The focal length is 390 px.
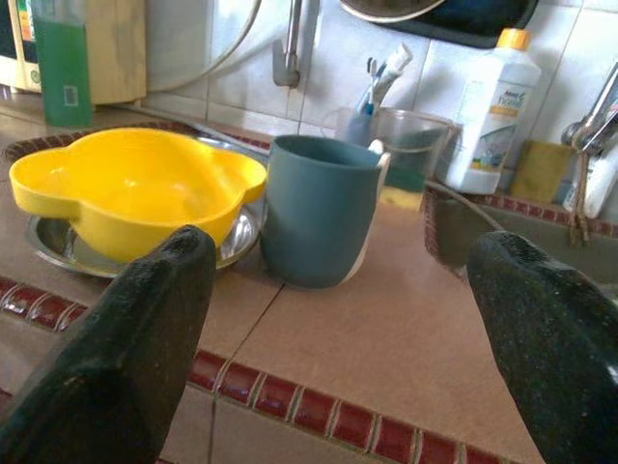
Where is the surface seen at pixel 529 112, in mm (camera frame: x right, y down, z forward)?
(351, -182, 618)

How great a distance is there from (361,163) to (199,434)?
0.205 m

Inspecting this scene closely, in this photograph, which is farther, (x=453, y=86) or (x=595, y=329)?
(x=453, y=86)

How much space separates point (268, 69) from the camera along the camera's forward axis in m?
0.704

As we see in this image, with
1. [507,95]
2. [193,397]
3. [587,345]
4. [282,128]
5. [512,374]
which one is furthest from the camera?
[282,128]

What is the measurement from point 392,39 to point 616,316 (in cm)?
66.0

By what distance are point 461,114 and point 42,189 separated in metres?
0.548

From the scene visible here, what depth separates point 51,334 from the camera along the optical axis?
0.217 meters

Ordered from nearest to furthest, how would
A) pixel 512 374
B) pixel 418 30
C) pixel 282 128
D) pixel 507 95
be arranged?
pixel 512 374
pixel 507 95
pixel 418 30
pixel 282 128

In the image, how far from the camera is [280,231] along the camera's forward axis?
26.0 centimetres

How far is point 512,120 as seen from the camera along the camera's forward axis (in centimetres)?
55.4

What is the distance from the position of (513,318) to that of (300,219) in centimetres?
17.6

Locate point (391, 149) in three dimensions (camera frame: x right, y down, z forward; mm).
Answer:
(120, -113, 570)

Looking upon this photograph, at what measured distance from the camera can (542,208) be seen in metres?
0.599

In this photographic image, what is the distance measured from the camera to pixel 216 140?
26.81 inches

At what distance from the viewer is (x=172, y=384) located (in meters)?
0.073

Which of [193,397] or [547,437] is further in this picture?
[193,397]

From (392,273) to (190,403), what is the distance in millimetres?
186

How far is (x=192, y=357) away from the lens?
0.087 meters

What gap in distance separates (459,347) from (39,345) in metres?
0.252

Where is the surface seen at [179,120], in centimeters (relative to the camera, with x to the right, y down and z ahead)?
(-23.5, -19.1, 69.9)

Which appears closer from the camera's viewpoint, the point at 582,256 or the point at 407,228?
the point at 407,228

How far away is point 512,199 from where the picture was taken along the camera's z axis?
1.998 ft
